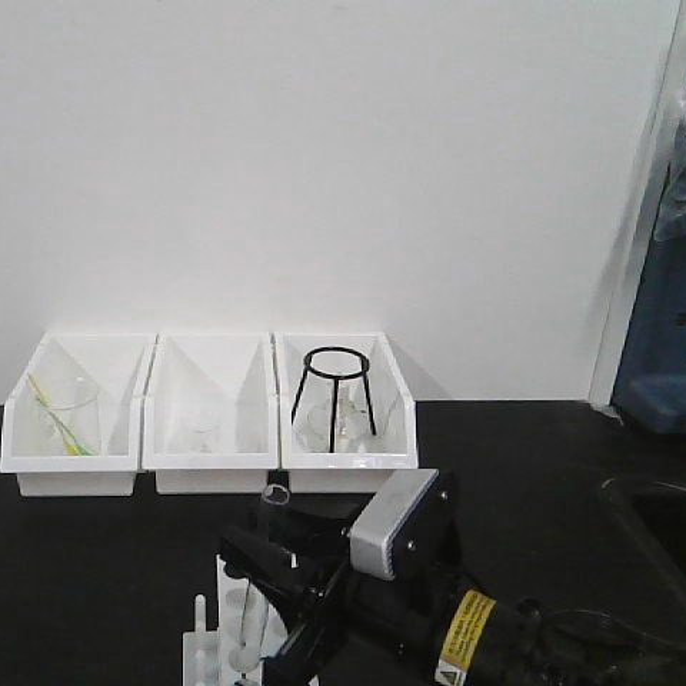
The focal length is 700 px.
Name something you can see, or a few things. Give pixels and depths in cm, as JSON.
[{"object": "yellow green stirring rod", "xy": [72, 442], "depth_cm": 90.1}, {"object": "black wire tripod stand", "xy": [309, 369], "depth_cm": 98.1}, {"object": "clear flask in right bin", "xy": [313, 429], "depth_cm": 94.1}, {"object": "blue grey pegboard drying rack", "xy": [659, 378], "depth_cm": 97.8}]
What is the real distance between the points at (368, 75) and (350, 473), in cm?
47.3
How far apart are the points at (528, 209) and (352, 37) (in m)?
0.322
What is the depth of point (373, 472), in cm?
80.7
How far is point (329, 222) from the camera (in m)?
0.915
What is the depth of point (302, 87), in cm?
84.7
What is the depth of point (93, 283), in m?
0.941
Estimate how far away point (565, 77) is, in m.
0.851
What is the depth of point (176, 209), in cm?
90.5
